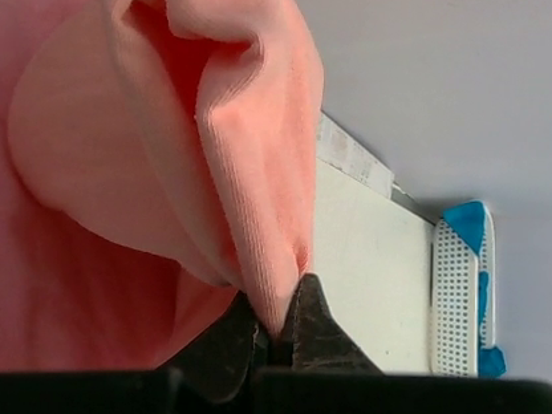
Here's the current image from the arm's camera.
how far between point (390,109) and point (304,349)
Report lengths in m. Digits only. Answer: 0.483
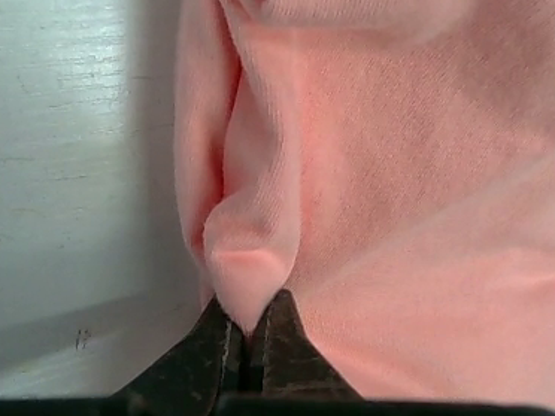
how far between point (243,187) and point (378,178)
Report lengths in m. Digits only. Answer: 0.041
